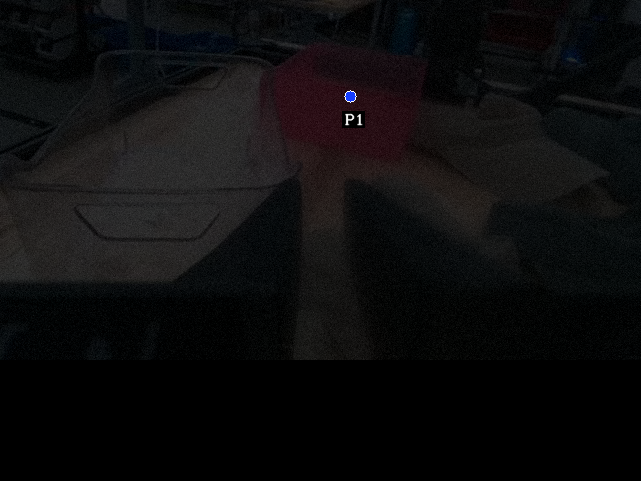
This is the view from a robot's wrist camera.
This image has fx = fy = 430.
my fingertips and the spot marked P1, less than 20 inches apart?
Yes.
